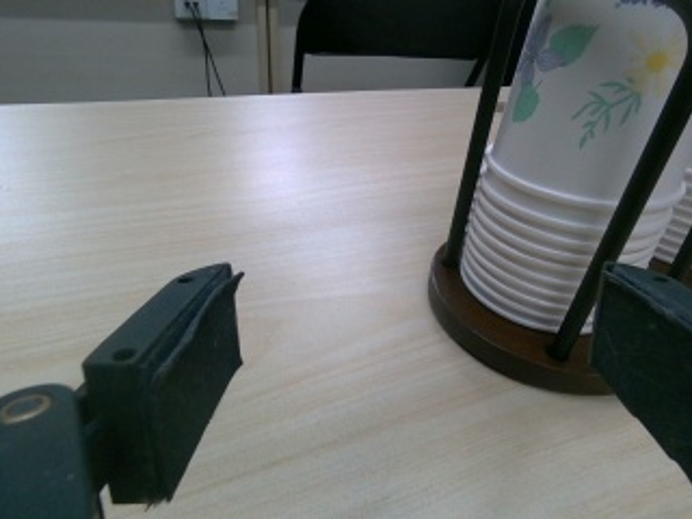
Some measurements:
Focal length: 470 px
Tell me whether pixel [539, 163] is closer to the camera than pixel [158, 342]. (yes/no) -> No.
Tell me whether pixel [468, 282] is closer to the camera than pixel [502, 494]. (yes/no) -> No.
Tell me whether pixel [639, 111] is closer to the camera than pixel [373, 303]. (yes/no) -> Yes.
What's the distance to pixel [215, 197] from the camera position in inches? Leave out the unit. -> 11.3
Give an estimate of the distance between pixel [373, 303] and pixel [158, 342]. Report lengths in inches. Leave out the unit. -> 5.8
